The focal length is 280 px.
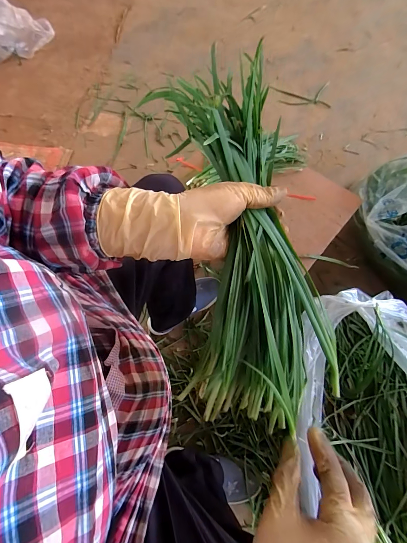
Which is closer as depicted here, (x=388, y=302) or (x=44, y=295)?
(x=44, y=295)

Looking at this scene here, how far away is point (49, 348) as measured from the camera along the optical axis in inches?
8.27

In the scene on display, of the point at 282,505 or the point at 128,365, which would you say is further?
the point at 128,365

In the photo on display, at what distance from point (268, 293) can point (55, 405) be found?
0.659 ft

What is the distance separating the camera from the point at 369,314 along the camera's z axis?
1.979 ft

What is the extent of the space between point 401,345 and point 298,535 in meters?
0.547

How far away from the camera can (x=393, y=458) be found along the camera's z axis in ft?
2.064

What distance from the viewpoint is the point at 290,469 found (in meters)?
0.248

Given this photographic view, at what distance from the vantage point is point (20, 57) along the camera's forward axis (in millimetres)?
1365

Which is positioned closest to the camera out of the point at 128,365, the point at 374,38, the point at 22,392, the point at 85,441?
the point at 22,392

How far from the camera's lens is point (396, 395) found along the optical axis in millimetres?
680

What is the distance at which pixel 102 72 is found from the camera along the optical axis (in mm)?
1337

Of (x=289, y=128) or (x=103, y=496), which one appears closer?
(x=103, y=496)

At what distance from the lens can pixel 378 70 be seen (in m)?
1.390

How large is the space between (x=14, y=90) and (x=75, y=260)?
1471mm

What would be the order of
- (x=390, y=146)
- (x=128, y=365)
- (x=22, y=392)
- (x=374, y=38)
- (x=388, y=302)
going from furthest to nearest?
(x=374, y=38)
(x=390, y=146)
(x=388, y=302)
(x=128, y=365)
(x=22, y=392)

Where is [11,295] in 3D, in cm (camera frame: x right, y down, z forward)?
(-13.1, 1.6, 19.4)

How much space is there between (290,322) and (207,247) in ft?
0.376

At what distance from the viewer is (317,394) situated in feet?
2.076

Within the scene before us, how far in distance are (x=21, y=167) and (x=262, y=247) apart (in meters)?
0.247

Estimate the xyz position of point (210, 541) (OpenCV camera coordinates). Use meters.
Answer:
(0.009, 0.341, 0.360)

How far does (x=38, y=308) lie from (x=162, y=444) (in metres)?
0.333

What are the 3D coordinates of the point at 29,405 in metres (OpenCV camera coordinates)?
(-0.100, 0.077, 0.165)
